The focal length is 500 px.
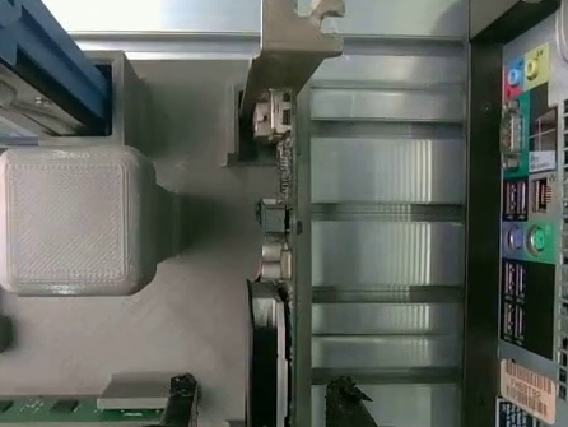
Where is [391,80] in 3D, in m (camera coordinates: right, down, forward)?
(0.051, -0.064, 0.251)

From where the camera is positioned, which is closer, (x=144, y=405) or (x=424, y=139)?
(x=144, y=405)

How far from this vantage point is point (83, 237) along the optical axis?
0.090m

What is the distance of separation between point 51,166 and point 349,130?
0.177m

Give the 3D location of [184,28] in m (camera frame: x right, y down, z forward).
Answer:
(-0.048, -0.088, 0.239)

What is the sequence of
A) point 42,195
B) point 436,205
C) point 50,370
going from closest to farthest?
1. point 42,195
2. point 50,370
3. point 436,205

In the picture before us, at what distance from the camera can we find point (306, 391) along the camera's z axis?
0.238 meters

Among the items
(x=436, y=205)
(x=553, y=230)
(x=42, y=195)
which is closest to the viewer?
(x=42, y=195)

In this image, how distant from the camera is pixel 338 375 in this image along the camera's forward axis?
245 millimetres

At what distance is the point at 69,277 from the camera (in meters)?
0.090

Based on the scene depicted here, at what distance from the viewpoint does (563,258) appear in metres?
0.195

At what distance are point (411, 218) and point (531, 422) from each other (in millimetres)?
106

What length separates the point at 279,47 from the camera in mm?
116

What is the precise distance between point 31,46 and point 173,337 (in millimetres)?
148

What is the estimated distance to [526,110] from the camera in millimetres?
218

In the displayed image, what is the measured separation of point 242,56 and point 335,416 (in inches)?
6.80

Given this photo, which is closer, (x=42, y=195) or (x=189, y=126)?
(x=42, y=195)

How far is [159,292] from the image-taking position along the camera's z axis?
230 millimetres

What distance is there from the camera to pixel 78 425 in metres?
0.199

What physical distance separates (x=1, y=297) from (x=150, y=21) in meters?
0.148

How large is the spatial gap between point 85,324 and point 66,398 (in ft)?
0.115

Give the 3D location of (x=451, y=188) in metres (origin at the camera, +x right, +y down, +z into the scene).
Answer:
(0.081, -0.012, 0.251)
